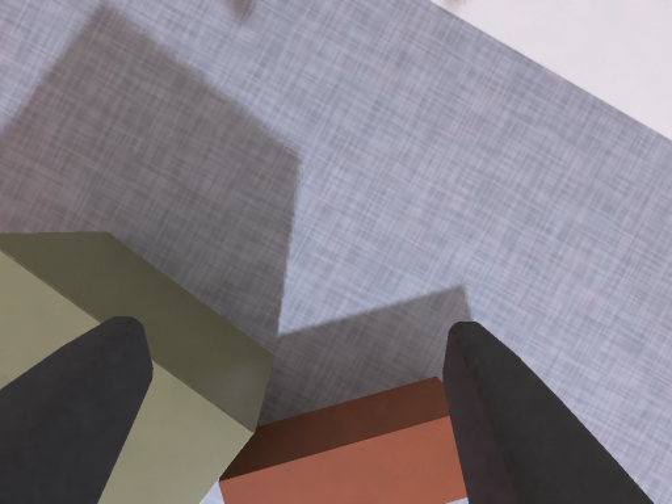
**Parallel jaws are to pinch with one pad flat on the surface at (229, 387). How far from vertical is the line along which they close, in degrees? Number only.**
90

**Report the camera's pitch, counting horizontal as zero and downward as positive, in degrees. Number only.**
85

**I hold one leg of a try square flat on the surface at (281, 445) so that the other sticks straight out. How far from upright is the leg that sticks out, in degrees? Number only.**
90

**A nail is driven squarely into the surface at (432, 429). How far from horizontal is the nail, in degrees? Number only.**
89

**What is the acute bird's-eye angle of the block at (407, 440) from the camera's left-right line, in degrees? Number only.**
15

